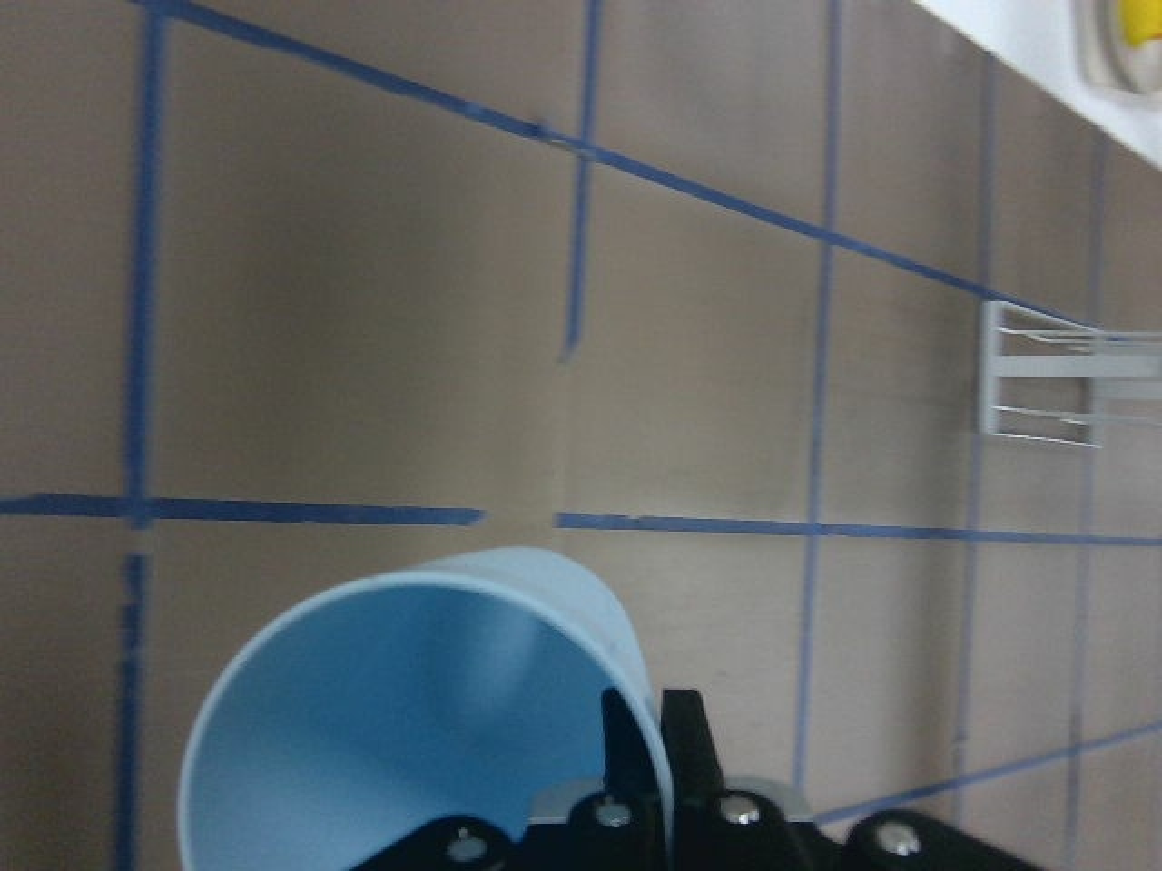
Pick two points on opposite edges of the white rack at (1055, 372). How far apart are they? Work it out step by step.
True span ≈ 13.0 cm
Edge pixels: (1065, 442), (1075, 324)
Span in pixels = √((1075 − 1065)² + (442 − 324)²) = 118 px
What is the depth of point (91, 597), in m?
0.39
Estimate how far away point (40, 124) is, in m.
0.37
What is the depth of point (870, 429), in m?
0.72
